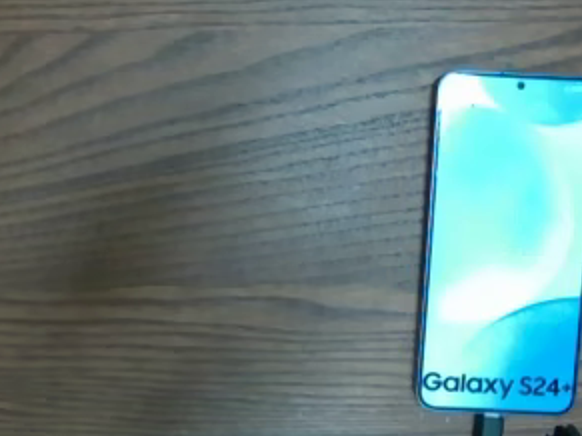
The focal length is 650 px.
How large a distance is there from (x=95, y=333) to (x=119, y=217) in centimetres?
5.7

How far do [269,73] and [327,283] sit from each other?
10.2cm

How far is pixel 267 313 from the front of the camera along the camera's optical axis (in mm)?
309

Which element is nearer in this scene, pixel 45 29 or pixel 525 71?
pixel 45 29

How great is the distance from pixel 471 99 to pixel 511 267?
0.261 feet

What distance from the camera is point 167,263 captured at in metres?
0.30

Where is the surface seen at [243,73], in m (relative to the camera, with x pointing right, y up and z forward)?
(-0.023, 0.067, 0.303)

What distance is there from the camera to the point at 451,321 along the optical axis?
1.013 feet

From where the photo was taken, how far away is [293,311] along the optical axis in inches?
12.19

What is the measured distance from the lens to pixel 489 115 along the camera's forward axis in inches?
12.02

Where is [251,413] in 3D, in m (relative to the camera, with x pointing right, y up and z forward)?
(-0.020, -0.094, 0.310)

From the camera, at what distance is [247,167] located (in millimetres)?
305

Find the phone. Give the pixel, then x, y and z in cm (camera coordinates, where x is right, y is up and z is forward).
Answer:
(513, 245), at (10.2, -1.3, 30.9)

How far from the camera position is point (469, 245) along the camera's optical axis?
308 millimetres

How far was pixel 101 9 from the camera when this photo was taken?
11.65 inches

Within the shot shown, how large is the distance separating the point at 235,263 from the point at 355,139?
0.265 feet
